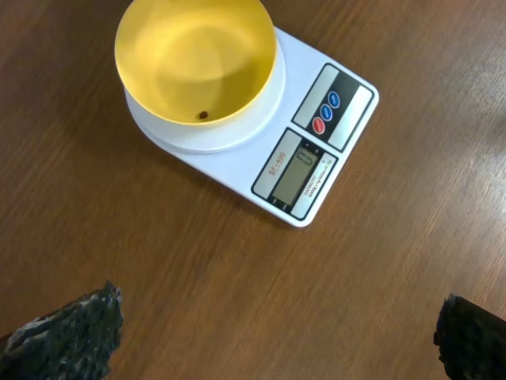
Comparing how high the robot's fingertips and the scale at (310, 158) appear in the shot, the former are lower.
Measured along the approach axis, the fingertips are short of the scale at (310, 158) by 224mm.
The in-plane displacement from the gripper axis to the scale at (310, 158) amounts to 23mm to the right and 40mm down.
